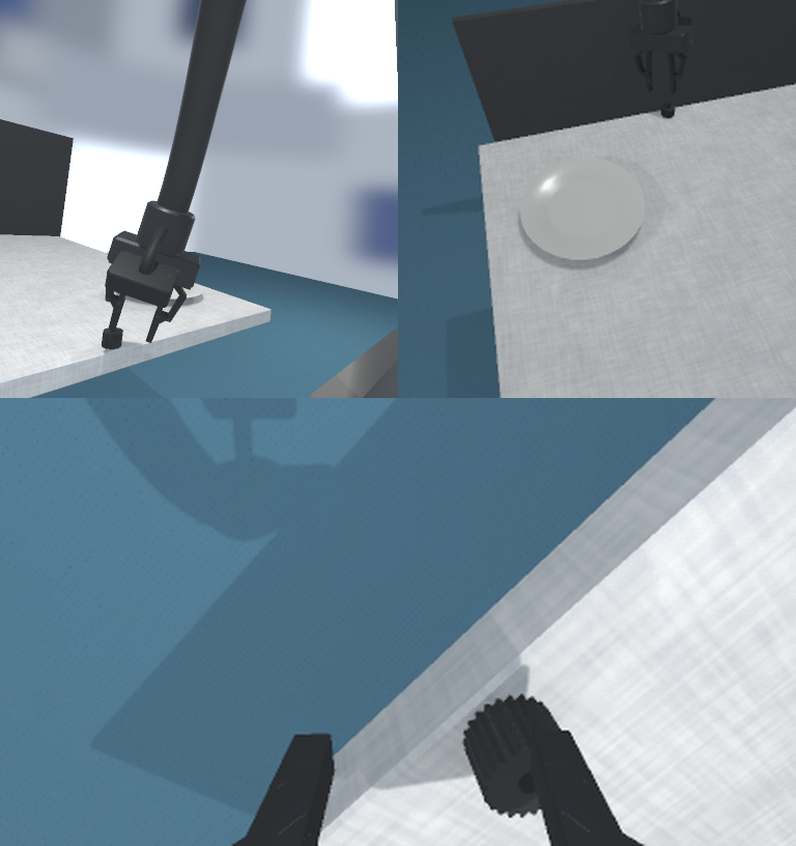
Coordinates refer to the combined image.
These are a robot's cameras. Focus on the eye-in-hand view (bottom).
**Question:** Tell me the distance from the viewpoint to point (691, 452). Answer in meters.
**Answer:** 0.146 meters.

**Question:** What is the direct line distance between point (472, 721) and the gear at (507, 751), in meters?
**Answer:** Straight line: 0.020 meters.

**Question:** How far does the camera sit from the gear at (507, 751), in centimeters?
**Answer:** The depth is 14.2 centimeters.

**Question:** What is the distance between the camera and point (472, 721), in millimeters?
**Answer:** 160 millimeters or so.

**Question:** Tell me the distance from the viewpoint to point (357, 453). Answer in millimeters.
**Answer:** The camera is 750 millimeters from point (357, 453).

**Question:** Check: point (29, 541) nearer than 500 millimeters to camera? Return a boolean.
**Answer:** false

